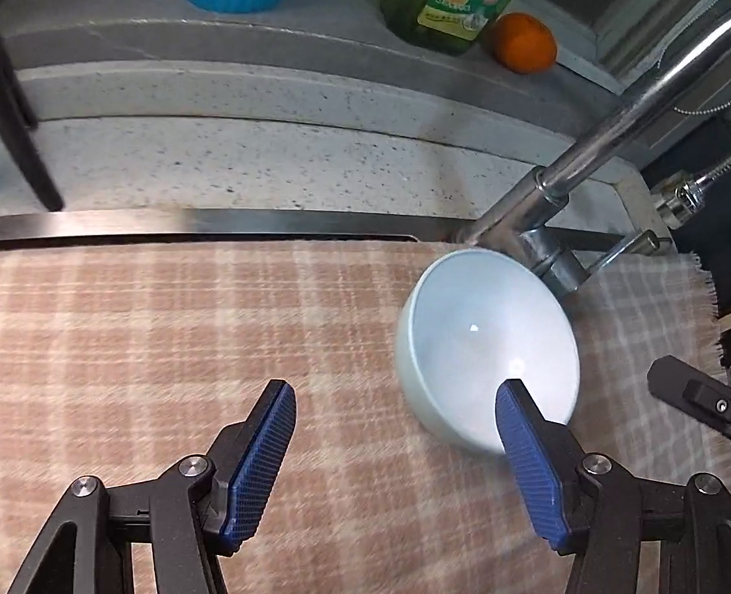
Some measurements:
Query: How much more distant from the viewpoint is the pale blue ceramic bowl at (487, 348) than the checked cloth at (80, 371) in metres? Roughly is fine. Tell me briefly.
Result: The pale blue ceramic bowl at (487, 348) sits 0.06 m further back.
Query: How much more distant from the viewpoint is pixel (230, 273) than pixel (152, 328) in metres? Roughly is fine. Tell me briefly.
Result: Pixel (230, 273) sits 0.03 m further back.
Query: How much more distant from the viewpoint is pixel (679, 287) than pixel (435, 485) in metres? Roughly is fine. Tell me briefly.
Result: Pixel (679, 287) sits 0.19 m further back.
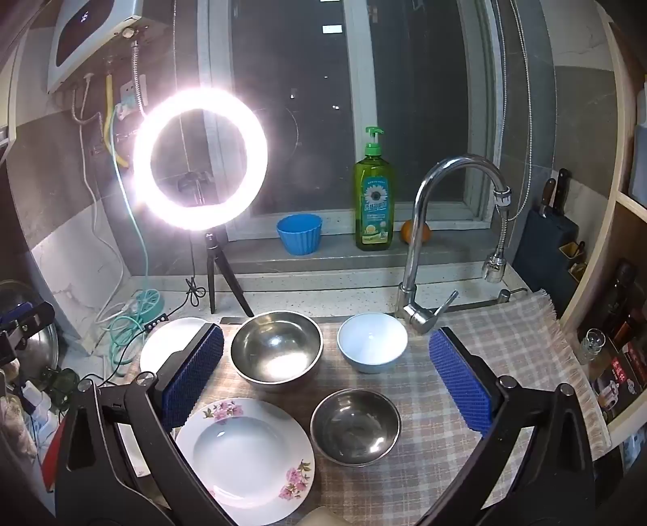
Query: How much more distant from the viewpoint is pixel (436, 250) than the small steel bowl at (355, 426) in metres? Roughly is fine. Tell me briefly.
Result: Pixel (436, 250) sits 0.29 m further back.
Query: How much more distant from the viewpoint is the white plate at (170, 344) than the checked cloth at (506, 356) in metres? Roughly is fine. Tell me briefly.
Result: The white plate at (170, 344) sits 0.08 m further back.
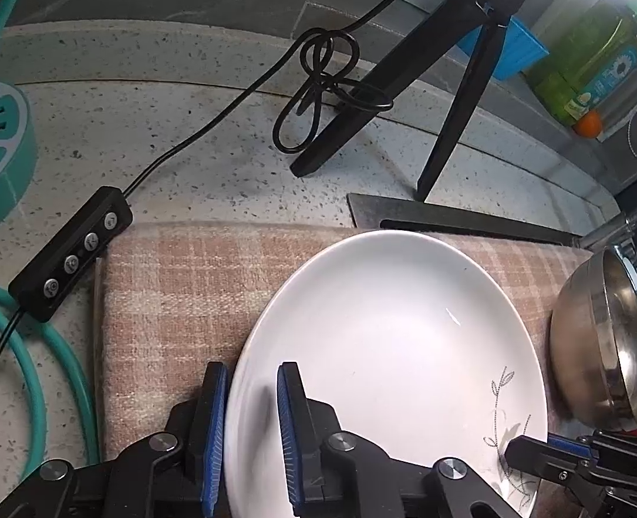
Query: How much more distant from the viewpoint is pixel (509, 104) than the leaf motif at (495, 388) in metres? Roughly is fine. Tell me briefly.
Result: Pixel (509, 104) sits 0.16 m further back.
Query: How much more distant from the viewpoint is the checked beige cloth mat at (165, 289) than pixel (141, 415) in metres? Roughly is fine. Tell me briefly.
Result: The checked beige cloth mat at (165, 289) sits 0.03 m further back.
